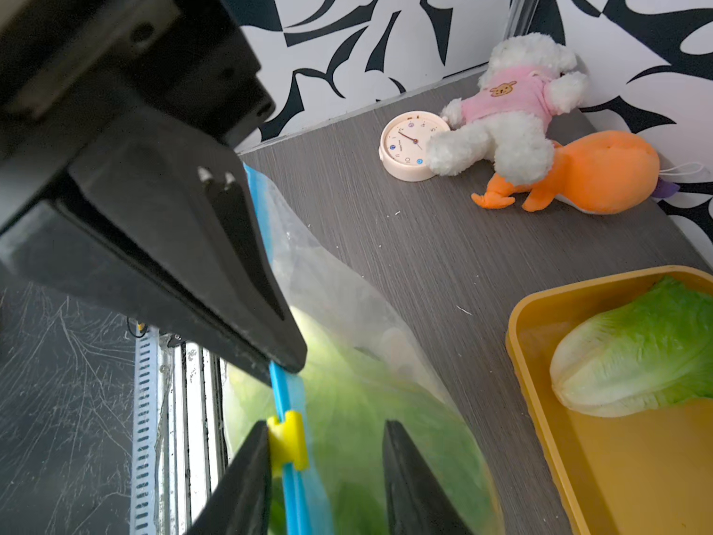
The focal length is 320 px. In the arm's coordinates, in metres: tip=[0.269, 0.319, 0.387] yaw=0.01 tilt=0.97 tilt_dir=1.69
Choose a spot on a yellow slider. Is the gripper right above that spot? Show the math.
Yellow slider: at (288, 442)
Spot straight below the gripper: (381, 439)
Gap right in the image ≈ -0.013 m
Gap up in the image ≈ -0.002 m
Image right, in the arm's axes = (cos(yaw), sin(yaw)) = (cos(0.01), sin(0.01)) = (1.000, 0.010)
Image up, in the arm's axes = (-sin(yaw), cos(yaw)) = (-0.010, 1.000)
Move = gap right * image right + gap up * image up = -0.013 * (1.000, 0.010) + (-0.002) * (-0.010, 1.000) = (-0.013, -0.002) m
New position = tip + move = (0.269, 0.319) + (-0.013, -0.002) = (0.256, 0.317) m
Length of the move = sqrt((-0.013)^2 + (-0.002)^2) = 0.013 m
Lined up (within 0.02 m)? 0.013 < 0.02, so yes
